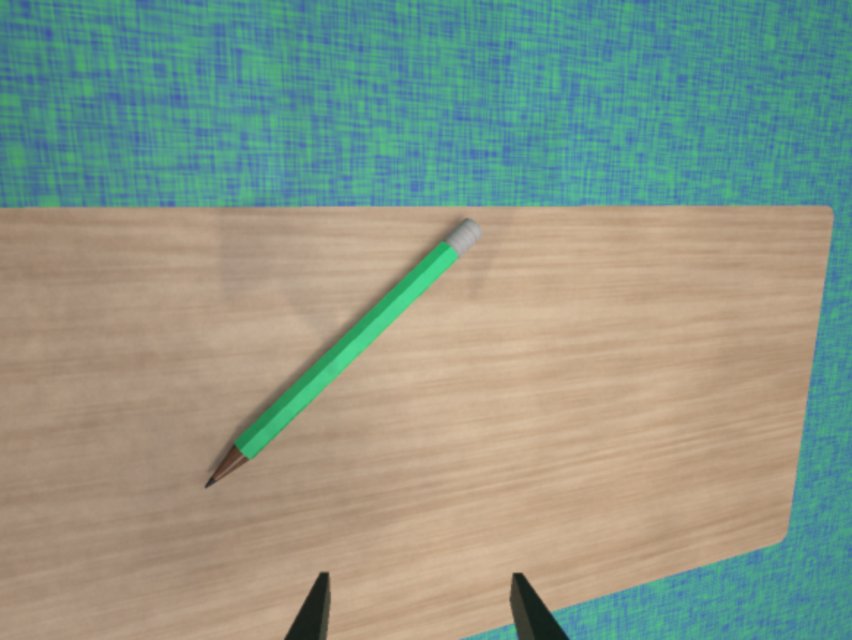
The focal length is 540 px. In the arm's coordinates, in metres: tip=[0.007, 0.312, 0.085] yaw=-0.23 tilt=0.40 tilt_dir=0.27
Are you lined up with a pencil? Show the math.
Pencil: at (349, 347)
Where the gripper would land: (340, 472)
Gap right in the picture ≈ 0.001 m
Gap up in the picture ≈ 0.056 m
Picture right, in the arm's axes = (cos(yaw), sin(yaw)) = (cos(-0.23), sin(-0.23)) = (0.974, -0.228)
Picture up, in the arm's axes = (-sin(yaw), cos(yaw)) = (0.228, 0.974)
Move = gap right × picture right + gap up × picture up = 0.001 × (0.974, -0.228) + 0.056 × (0.228, 0.974) = (0.014, 0.054) m
Target = tip + move = (0.007, 0.312) + (0.014, 0.054) = (0.021, 0.366) m
Distance to move = √(0.014² + 0.054²) = 0.056 m
Lined up (within 0.02 m)? 0.056 ≥ 0.02, so no
